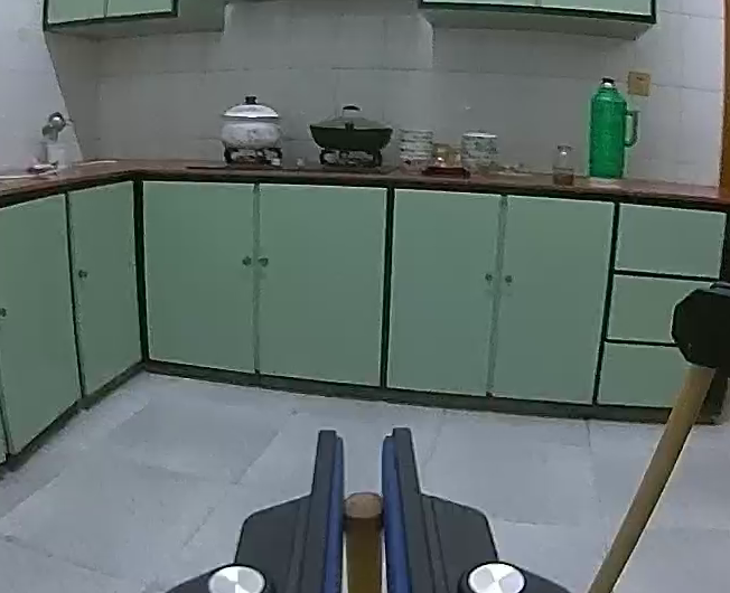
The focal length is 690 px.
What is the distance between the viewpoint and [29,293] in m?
1.83

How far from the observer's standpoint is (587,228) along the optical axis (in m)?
2.09

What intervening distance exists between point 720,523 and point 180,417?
168.4cm

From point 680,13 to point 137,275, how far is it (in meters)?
2.33

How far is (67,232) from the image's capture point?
2004 mm

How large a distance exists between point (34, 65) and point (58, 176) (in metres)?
0.74

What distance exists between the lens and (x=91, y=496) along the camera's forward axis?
1.68 meters

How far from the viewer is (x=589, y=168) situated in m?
2.29

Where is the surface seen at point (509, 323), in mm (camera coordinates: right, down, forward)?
(477, 92, 2228)

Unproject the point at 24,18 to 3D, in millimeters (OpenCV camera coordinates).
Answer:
(-1355, -1094, 2323)

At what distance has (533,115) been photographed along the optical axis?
254.6 centimetres

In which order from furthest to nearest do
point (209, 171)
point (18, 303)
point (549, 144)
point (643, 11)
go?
point (549, 144), point (209, 171), point (643, 11), point (18, 303)

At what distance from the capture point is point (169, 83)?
2.83m

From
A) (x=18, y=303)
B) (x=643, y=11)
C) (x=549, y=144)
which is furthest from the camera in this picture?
(x=549, y=144)

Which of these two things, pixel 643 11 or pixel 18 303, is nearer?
pixel 18 303

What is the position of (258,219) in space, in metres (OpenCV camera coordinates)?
(-0.367, -0.263, 2.335)

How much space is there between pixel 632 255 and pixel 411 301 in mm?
742

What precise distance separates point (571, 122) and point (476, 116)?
0.38 metres

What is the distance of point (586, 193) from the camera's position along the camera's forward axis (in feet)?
6.77

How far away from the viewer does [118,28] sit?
2.58m

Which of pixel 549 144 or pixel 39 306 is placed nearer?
pixel 39 306

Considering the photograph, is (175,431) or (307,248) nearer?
(175,431)

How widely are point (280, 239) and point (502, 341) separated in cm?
82.4
